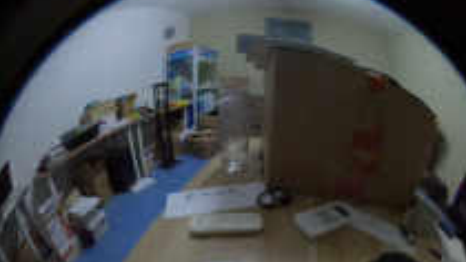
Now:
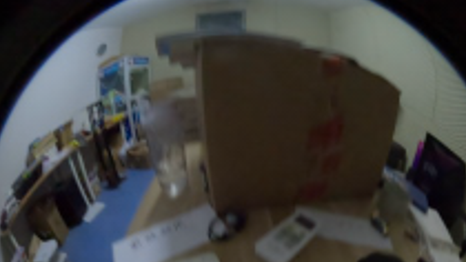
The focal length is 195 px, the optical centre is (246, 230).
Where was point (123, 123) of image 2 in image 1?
[186, 109]
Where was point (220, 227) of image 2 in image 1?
[268, 199]
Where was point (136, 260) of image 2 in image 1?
[187, 208]
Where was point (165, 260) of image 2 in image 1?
[214, 211]
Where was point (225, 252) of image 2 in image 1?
[268, 215]
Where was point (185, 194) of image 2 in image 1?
[242, 171]
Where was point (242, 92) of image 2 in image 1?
[304, 91]
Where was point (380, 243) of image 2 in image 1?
[405, 247]
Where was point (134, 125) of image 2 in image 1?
[197, 114]
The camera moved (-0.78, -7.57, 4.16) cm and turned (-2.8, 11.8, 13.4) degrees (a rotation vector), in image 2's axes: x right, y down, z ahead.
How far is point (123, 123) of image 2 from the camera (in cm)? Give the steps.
In image 1: (186, 109)
Lens distortion: too large to triangulate
Depth by eye ≈ 207.3 cm
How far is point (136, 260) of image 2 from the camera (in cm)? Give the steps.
In image 1: (187, 208)
Lens distortion: too large to triangulate
Depth by eye ≈ 29.1 cm
